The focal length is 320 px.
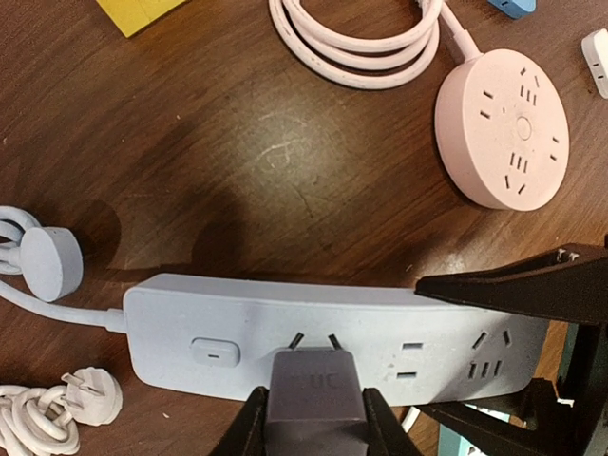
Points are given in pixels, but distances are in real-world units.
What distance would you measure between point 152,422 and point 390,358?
0.551 feet

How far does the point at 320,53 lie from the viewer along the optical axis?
0.155 meters

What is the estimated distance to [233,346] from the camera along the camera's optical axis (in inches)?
4.11

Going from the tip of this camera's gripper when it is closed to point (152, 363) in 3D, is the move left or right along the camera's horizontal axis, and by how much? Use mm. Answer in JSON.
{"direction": "left", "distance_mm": 62}

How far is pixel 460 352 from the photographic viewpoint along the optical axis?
0.359 ft

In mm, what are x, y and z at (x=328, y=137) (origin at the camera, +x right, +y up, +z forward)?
(9, 53, 164)

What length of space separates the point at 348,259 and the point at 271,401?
108mm

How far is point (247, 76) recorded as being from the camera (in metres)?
0.151

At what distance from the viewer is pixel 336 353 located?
10.3 centimetres

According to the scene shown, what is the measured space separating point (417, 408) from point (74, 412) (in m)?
0.176

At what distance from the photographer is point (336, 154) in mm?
166

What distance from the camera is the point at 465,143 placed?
15.0 centimetres

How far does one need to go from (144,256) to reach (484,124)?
0.646 feet

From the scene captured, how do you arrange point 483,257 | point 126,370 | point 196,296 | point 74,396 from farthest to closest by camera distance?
point 483,257
point 126,370
point 74,396
point 196,296

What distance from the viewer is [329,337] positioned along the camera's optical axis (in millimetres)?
106

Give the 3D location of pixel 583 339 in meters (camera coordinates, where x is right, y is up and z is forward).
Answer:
(0.117, -0.044, 0.099)

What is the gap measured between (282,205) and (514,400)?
0.152 m

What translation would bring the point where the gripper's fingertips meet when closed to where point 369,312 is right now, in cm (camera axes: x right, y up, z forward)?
(1.8, 2.8, 1.2)

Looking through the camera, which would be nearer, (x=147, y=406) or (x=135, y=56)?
(x=135, y=56)

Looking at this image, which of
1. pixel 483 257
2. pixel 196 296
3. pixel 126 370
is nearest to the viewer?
pixel 196 296

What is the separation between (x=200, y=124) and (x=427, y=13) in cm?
14.3

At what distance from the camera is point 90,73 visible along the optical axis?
0.432 ft

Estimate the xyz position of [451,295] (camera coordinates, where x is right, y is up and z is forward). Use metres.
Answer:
(0.050, -0.021, 0.107)

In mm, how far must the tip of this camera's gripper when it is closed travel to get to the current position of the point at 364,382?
25

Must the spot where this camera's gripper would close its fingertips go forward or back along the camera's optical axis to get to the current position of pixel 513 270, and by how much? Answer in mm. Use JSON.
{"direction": "forward", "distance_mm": 21}

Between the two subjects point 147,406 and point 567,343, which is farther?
point 147,406

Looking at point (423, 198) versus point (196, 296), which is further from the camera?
point (423, 198)
